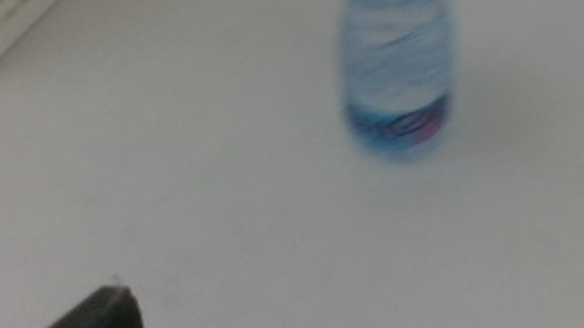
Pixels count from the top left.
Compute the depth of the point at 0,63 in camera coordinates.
0.598 m
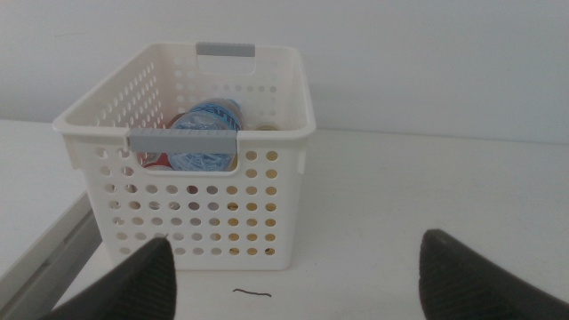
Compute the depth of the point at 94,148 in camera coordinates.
0.281 m
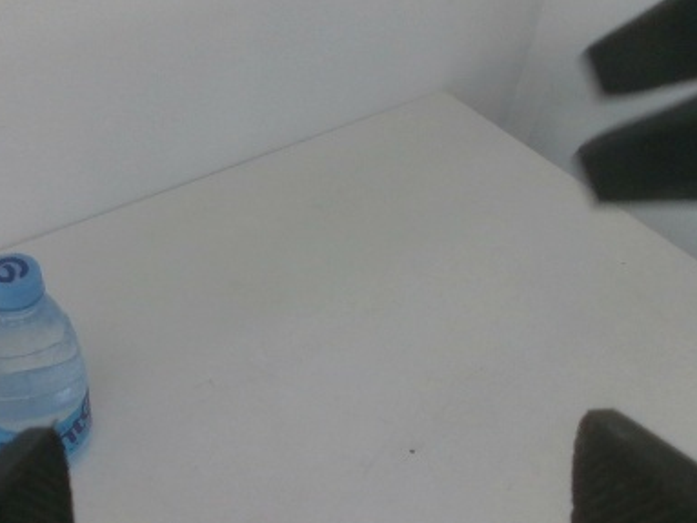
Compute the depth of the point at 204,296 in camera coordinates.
0.677 m
